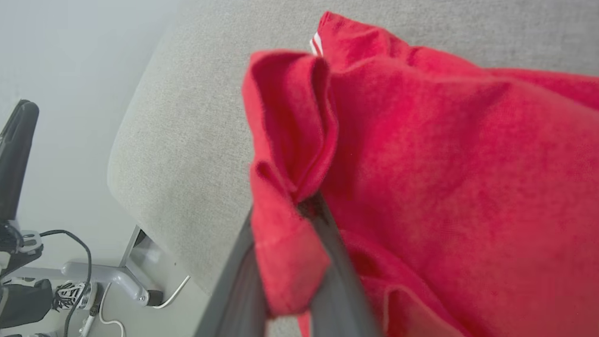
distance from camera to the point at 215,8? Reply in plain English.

About 40.9 centimetres from the camera.

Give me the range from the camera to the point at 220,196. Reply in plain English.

Maybe 27.3 centimetres.

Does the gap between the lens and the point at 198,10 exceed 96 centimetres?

no

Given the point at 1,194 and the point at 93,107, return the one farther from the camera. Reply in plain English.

My answer is the point at 93,107.

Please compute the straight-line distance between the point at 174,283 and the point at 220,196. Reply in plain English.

Approximately 73.0 centimetres.

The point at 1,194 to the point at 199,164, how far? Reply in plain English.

My estimate is 15.8 centimetres.

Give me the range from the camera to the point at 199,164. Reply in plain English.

30.7 centimetres.

